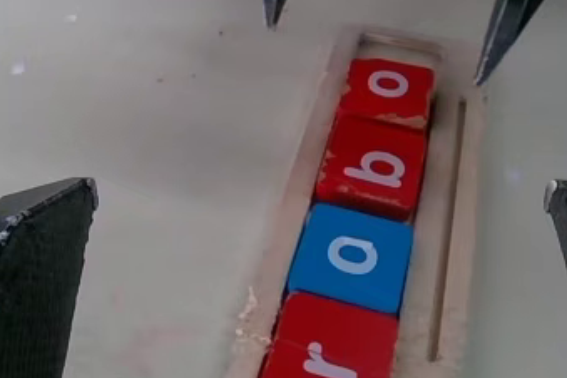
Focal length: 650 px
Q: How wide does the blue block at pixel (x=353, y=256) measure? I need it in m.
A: 0.031 m
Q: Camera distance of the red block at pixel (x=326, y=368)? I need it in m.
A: 0.162 m
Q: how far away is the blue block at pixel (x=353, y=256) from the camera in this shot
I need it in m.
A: 0.183 m
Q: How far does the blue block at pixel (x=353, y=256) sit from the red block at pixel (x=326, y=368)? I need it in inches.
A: 1.3 in
